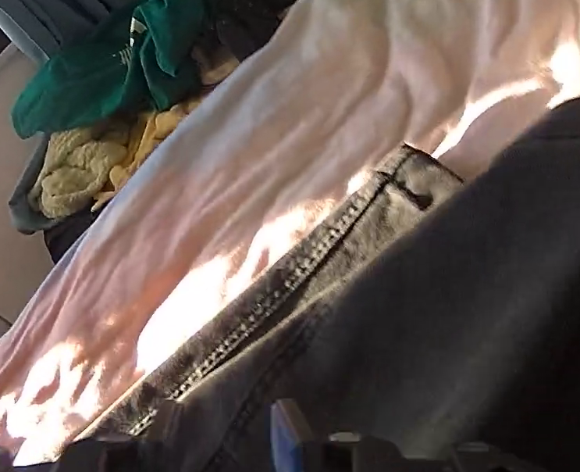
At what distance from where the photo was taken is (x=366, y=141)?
403mm

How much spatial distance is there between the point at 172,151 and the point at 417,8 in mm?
260

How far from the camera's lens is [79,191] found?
1300mm

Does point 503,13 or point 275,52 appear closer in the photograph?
point 503,13

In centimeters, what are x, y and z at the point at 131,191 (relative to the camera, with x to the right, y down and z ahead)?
(-15.1, -4.4, 54.5)

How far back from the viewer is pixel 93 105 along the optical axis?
1.337 metres

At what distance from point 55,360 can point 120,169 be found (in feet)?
2.870

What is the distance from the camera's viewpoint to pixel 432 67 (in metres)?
0.410

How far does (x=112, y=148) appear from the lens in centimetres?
131.2

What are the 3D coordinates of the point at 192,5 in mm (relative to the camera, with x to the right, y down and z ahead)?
(-198, -497, 1173)

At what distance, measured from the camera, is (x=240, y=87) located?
53.7 cm

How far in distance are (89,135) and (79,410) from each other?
3.493 ft

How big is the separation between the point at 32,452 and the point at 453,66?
1.383 ft

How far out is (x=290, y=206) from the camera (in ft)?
1.308

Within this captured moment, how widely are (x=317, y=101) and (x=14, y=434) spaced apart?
0.367 meters

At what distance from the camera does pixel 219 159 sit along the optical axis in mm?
490

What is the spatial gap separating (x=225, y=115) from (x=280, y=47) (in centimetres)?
8.7

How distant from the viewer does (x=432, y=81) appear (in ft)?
1.318

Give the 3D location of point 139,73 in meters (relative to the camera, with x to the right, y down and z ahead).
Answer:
(-0.338, -0.376, 1.276)
